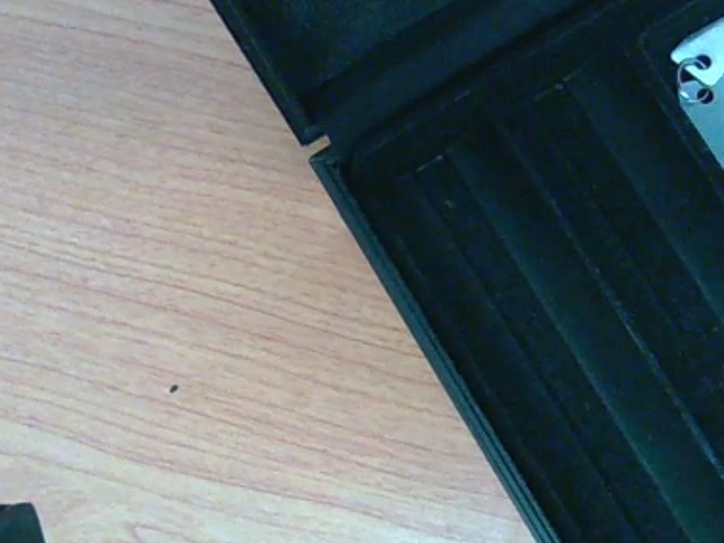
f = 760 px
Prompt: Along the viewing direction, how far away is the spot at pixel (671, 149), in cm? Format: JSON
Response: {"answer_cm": 21.9}

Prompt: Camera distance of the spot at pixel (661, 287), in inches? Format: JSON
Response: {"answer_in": 8.7}

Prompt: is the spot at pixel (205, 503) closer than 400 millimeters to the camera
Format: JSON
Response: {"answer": true}

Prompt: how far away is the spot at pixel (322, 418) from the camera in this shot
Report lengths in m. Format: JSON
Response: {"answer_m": 0.237}

